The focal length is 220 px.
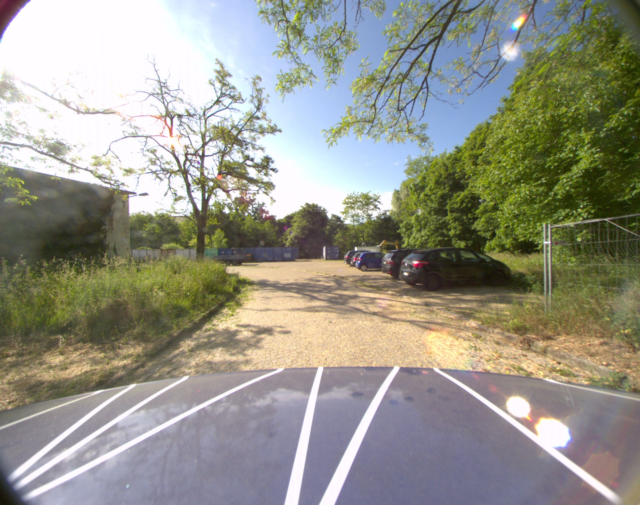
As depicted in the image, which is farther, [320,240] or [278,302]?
[320,240]

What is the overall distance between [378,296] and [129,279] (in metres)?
7.72

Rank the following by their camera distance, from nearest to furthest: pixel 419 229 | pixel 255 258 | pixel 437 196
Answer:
pixel 437 196, pixel 419 229, pixel 255 258

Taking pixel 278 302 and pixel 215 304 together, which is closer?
pixel 215 304

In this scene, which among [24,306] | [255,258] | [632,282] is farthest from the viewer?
[255,258]

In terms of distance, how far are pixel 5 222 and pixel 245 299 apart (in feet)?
33.6

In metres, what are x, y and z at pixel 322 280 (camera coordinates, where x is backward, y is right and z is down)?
(-13.20, 0.08, 1.50)

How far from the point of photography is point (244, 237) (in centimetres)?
6221

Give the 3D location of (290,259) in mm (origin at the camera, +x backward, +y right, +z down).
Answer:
(-40038, -5493, 752)

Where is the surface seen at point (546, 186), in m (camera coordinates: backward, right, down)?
(-11.89, 11.92, -3.63)

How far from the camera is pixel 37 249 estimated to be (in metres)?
9.76

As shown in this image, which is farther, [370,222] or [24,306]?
[370,222]

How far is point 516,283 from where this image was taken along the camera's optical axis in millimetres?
8306

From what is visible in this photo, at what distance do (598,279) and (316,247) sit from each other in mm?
50952

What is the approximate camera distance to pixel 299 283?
40.7 ft

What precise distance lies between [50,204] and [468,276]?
18.4 metres

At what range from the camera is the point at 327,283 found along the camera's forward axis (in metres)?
12.3

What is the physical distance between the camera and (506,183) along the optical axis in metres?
13.5

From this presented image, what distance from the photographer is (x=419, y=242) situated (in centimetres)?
3226

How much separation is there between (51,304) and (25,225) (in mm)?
8503

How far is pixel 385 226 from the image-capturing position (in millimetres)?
51732

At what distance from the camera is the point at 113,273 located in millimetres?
6575

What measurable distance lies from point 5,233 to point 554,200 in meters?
23.4
